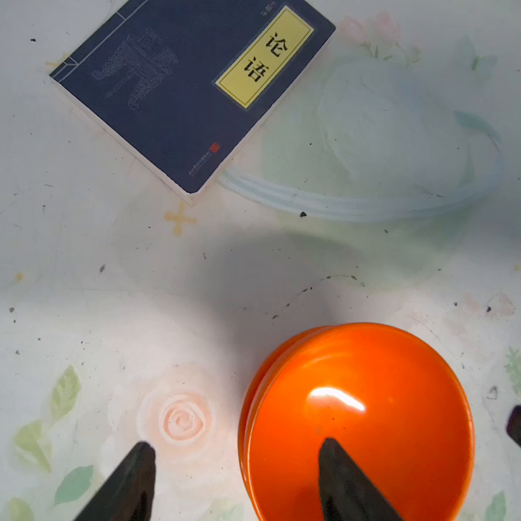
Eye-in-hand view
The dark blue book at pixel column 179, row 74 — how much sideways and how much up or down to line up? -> left: 42 mm, up: 114 mm
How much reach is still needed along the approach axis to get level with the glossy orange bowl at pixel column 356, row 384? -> around 65 mm
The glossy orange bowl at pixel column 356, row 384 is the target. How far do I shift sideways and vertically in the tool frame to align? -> right: 71 mm, down: 45 mm
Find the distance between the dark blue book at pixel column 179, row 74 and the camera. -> around 213 mm
